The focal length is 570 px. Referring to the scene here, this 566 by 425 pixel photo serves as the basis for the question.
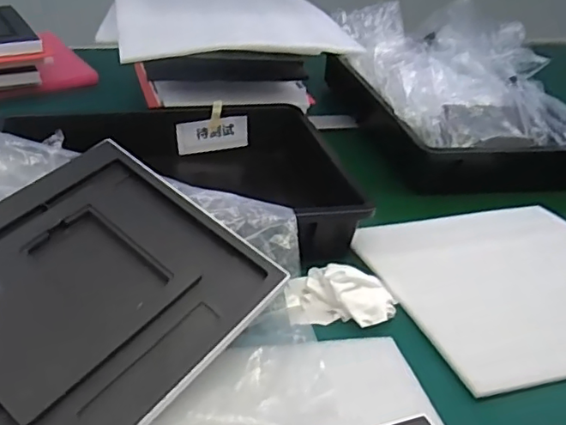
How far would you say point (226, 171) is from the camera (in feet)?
2.83

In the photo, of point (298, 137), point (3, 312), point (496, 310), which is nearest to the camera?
point (3, 312)

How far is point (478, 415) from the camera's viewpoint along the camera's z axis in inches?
21.08

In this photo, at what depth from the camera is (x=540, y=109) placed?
2.876 ft

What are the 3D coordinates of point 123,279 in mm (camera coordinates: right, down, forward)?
(-144, 61, 503)

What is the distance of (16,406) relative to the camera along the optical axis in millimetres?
400

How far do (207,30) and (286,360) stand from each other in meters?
0.47

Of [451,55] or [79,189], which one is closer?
[79,189]

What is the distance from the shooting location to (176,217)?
1.834 feet

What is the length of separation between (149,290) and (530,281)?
458mm

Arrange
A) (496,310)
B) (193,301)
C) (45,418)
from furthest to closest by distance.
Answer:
(496,310) → (193,301) → (45,418)

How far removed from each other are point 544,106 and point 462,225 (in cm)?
25.4

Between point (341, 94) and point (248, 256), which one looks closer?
point (248, 256)

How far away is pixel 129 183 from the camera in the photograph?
0.57 meters

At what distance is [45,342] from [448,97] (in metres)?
0.64

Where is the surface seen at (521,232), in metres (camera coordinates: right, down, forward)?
(0.278, 0.023, 0.755)

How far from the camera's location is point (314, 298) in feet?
2.01

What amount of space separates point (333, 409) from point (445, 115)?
1.637 ft

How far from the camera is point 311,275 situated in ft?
2.09

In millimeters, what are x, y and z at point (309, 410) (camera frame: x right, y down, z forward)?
(17, 154, 462)

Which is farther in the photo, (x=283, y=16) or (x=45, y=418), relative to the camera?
(x=283, y=16)

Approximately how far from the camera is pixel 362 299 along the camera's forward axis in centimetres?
59.9

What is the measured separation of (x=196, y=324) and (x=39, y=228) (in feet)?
0.56
